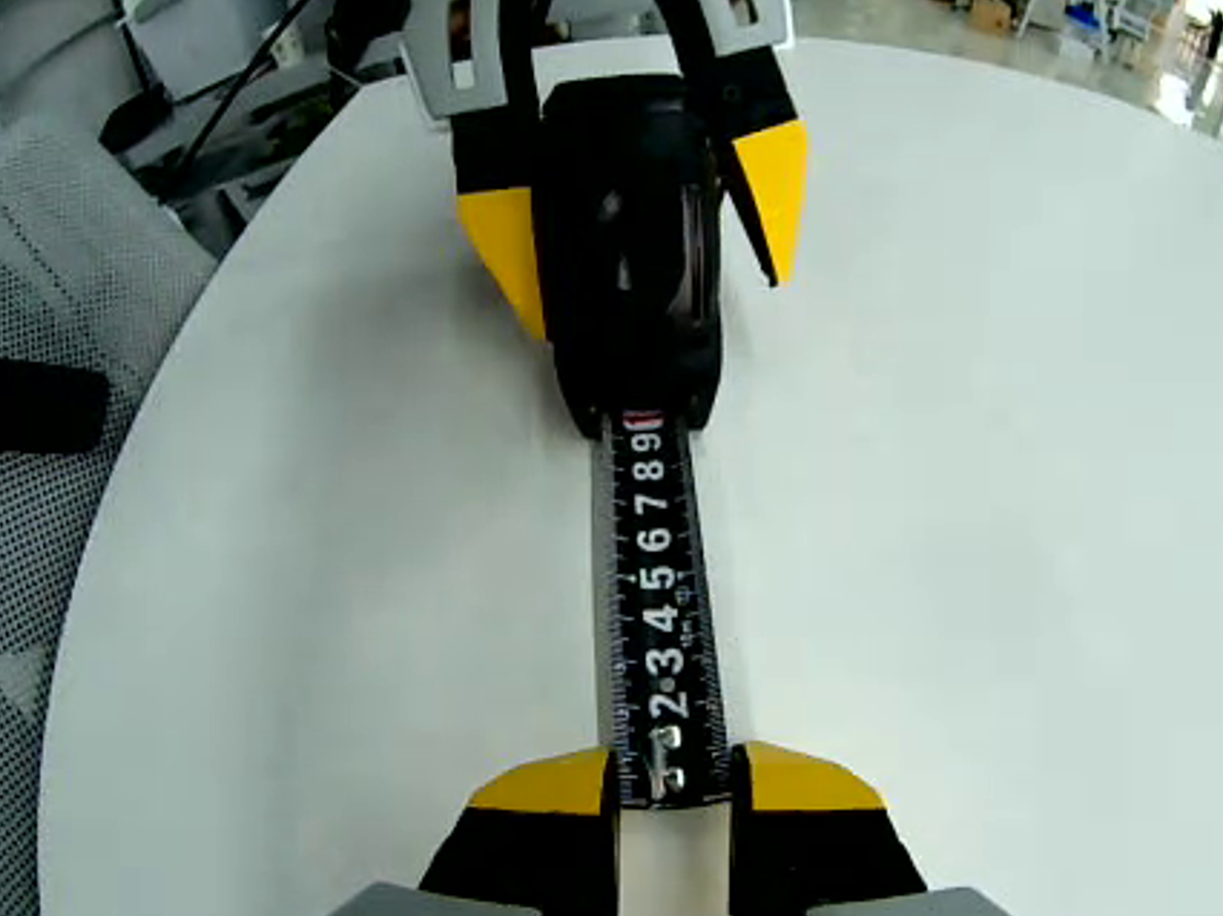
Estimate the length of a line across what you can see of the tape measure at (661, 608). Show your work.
Actual size ≈ 2.3 cm
Edges: (607, 615), (706, 603)
Size in the image = √((706 − 607)² + (615 − 603)²) = 100 px
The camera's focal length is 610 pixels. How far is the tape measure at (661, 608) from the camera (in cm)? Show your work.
Distance from the camera = focal length × actual size / size in the image = 610 × 2.3 / 100 = 14.0 cm
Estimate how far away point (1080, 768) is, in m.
0.12
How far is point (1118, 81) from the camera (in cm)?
263.6
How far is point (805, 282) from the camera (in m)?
0.22
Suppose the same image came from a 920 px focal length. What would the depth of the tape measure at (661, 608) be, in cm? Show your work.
Distance from the camera = focal length × actual size / size in the image = 920 × 2.3 / 100 = 21.2 cm
